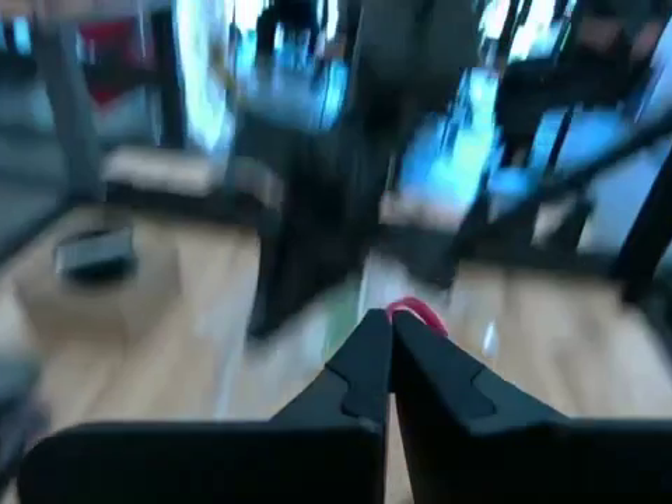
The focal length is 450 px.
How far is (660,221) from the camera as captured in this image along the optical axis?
0.50 metres

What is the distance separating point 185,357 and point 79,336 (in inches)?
4.00

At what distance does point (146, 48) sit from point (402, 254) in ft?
5.87

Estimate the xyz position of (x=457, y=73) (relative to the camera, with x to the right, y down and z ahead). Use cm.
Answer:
(5.9, -8.7, 21.8)

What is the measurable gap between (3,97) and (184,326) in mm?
3461

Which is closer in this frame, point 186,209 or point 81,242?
point 81,242

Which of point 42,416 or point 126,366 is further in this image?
point 126,366

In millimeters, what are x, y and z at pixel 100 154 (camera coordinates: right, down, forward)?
(-638, -264, 1244)

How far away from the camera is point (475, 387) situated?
0.07 meters

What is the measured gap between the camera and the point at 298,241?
0.27m

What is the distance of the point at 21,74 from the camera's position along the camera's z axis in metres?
1.74

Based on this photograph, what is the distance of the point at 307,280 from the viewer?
0.28 m

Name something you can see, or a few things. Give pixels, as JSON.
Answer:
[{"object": "small red rubber band", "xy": [420, 311]}]

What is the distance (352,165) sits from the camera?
248mm

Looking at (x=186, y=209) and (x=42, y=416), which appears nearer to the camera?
(x=42, y=416)

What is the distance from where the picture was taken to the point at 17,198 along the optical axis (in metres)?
2.19

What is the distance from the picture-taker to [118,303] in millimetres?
407

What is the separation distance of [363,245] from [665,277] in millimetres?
492
